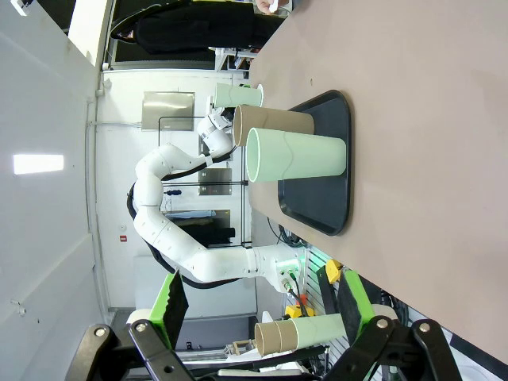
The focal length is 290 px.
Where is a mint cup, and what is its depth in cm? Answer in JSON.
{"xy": [279, 155], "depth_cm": 42.4}
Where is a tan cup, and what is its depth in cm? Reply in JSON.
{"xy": [249, 117], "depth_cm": 53.8}
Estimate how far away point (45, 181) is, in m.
2.380
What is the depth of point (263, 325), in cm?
68.3
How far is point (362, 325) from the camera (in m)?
0.102
